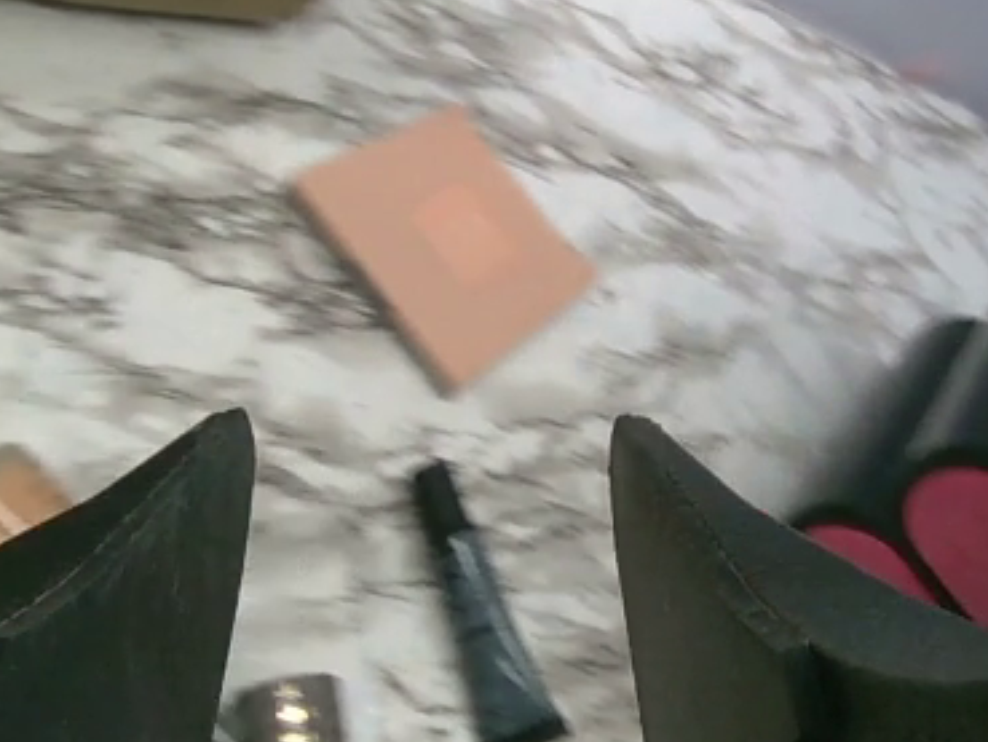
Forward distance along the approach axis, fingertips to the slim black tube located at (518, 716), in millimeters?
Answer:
That'd be 31 millimeters.
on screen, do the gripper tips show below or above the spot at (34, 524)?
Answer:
The gripper tips appear above the spot at (34, 524) in the image.
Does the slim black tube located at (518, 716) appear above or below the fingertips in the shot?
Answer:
The slim black tube located at (518, 716) appears below the fingertips in the shot.
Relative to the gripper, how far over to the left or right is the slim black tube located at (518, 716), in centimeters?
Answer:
Around 2.0 centimeters to the right.
